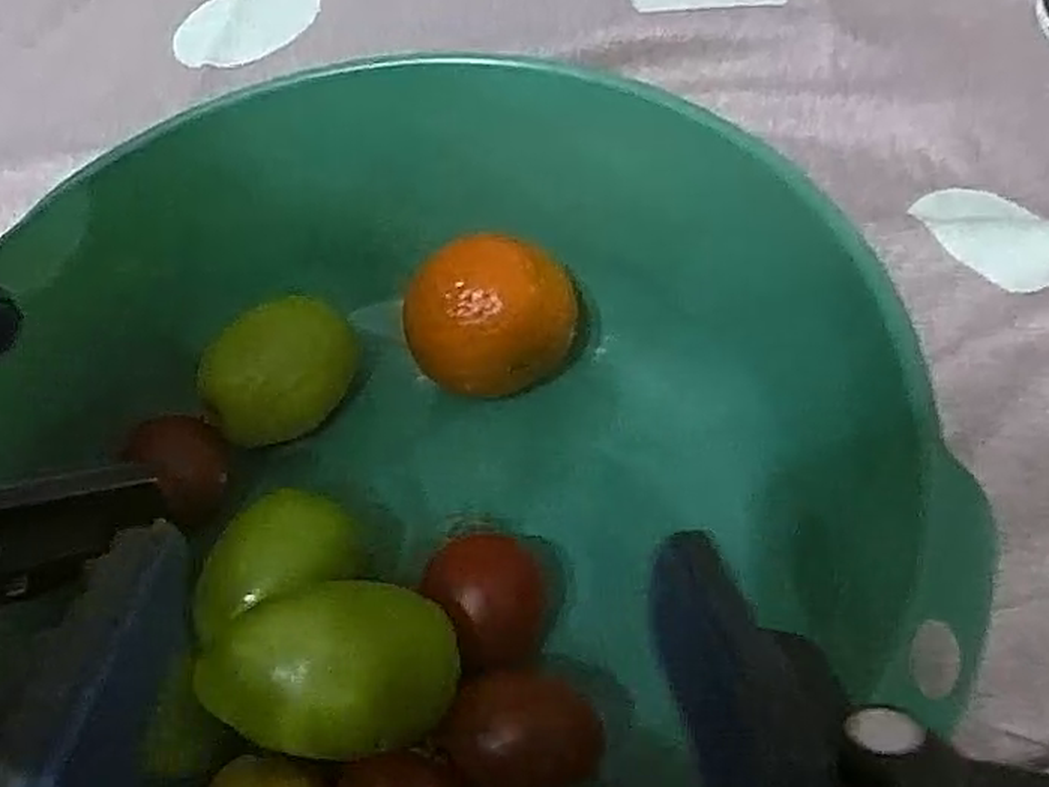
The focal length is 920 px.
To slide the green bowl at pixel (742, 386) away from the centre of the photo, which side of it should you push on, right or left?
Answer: left
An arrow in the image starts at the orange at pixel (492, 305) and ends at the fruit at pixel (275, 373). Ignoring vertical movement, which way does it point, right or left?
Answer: left
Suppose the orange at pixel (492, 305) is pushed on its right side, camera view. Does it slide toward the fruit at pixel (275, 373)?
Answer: yes
